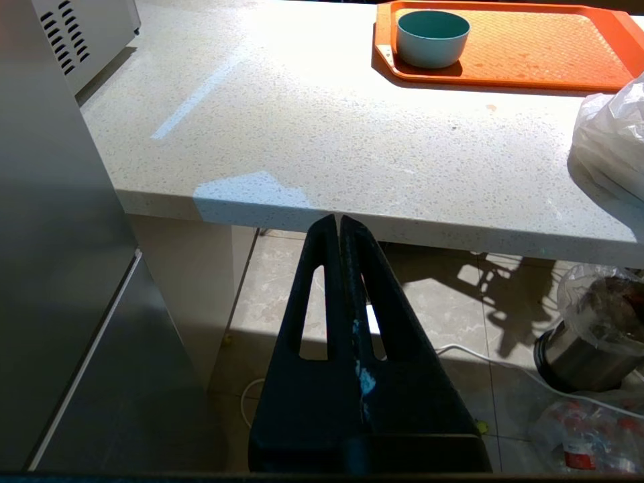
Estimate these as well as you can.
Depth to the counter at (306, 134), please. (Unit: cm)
59 cm or so.

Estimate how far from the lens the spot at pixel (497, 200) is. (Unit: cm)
It's roughly 49 cm from the lens.

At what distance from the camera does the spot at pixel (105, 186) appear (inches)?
Maybe 17 in.

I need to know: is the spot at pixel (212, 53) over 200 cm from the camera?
no

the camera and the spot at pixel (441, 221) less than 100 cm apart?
yes

